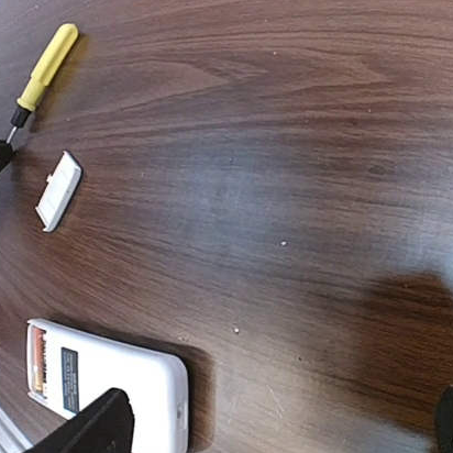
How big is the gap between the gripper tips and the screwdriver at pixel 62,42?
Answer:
roughly 31.7 centimeters
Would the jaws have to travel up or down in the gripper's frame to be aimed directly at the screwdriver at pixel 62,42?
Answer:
up
